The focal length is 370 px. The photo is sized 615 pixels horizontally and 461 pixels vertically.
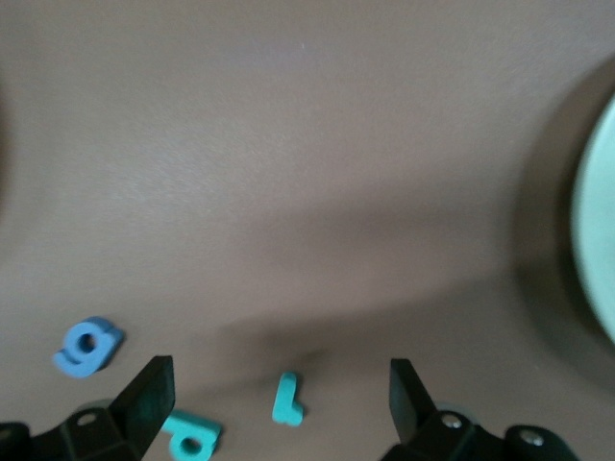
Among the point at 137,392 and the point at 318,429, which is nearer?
the point at 137,392

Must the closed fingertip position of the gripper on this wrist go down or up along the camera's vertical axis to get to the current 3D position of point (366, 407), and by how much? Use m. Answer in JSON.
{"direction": "down", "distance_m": 0.038}

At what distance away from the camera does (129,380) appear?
0.207 meters

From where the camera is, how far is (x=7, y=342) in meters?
0.206

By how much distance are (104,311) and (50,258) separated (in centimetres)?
4.1

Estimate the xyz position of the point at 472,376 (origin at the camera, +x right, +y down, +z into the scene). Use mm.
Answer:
(89, 79, 202)

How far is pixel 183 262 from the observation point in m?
0.199

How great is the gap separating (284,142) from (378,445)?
6.88 inches

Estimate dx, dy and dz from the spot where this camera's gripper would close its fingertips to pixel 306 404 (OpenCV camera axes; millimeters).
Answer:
(9, 37, 43)

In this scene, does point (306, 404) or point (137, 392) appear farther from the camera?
point (306, 404)

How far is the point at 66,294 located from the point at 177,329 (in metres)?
0.064

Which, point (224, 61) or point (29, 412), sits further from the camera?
point (29, 412)

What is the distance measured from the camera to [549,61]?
183 millimetres

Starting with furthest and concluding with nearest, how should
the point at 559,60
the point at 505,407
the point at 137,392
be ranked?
the point at 505,407, the point at 559,60, the point at 137,392

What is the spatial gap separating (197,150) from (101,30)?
7.7 centimetres

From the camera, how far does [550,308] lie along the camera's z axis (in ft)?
0.640

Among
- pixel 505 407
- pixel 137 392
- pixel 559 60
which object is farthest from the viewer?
pixel 505 407

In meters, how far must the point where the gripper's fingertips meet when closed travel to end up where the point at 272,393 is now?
0.053

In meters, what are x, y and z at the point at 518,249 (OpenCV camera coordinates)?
(0.109, 0.009, 0.192)

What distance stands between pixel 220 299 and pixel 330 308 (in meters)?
0.059

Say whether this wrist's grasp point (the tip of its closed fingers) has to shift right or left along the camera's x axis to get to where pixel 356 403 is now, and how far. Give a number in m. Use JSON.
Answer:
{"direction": "right", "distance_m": 0.036}

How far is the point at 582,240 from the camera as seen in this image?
0.168m

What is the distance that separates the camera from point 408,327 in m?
0.200

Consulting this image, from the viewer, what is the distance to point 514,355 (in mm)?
199

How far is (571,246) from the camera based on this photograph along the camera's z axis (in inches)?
7.53

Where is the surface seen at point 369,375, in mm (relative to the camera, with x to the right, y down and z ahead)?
(33, 79, 203)

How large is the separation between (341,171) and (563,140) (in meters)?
0.113
